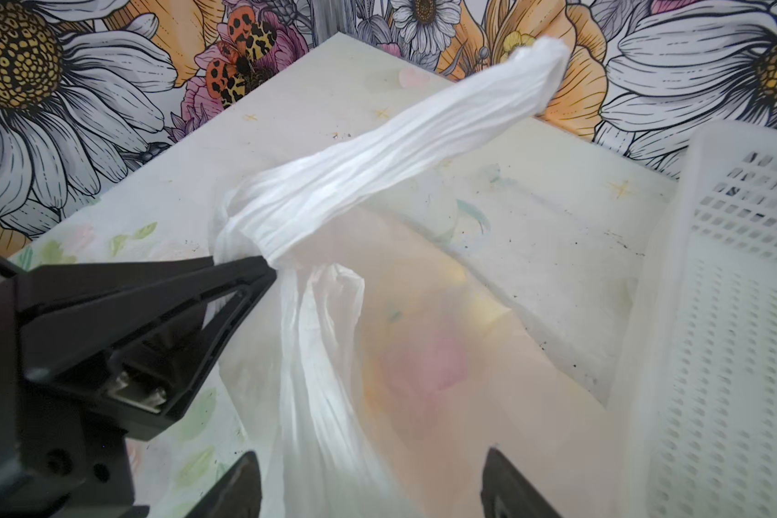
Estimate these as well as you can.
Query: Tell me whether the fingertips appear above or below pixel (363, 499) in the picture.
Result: above
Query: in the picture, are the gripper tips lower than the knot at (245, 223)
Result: yes
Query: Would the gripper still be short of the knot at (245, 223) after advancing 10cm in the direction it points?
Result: no
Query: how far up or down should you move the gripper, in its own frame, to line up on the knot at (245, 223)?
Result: up 55mm
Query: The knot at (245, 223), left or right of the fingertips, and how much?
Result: left 48mm
